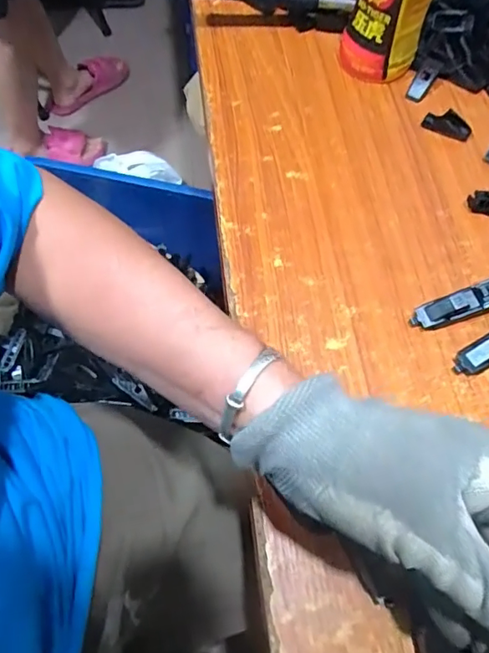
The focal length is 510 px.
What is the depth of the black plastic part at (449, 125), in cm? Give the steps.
Opposite edges: (425, 115), (471, 133)
True size ~ 4.5 cm
Apparent size = sqrt((471 - 425)**2 + (133 - 115)**2) = 49 px
Distance from the camera = focal length * true size / apparent size = 510 * 4.5 / 49 = 46.8 cm
